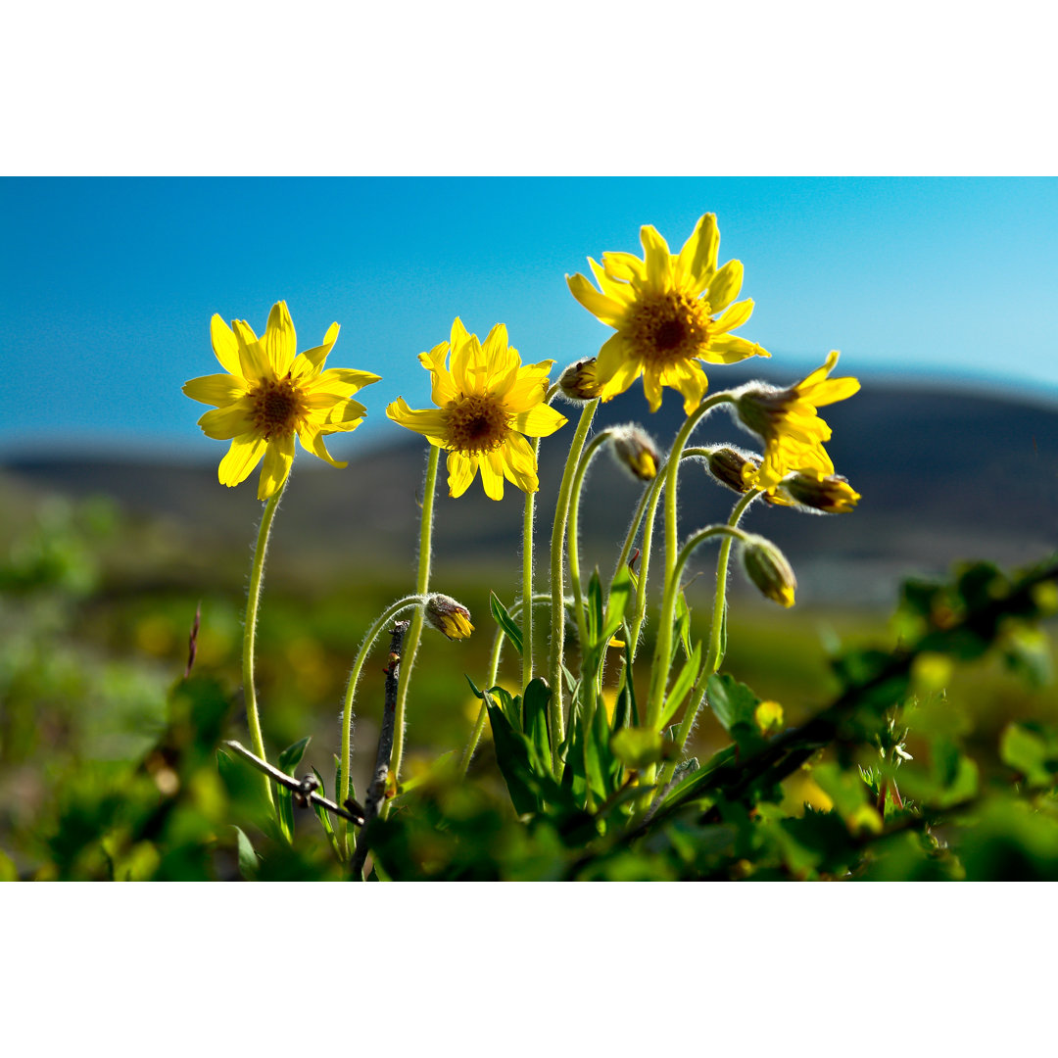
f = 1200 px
<question>Check the length of the curved stem at (559, 576). (Unit: cm)</question>
<answer>8.4 cm.</answer>
<question>Depth estimate for the green leaf at (513, 761), please. (Unit: cm)</question>
<answer>25.1 cm.</answer>
<question>For this image, determine the depth of the curved stem at (559, 576). (Unit: cm)</question>
<answer>27.2 cm.</answer>
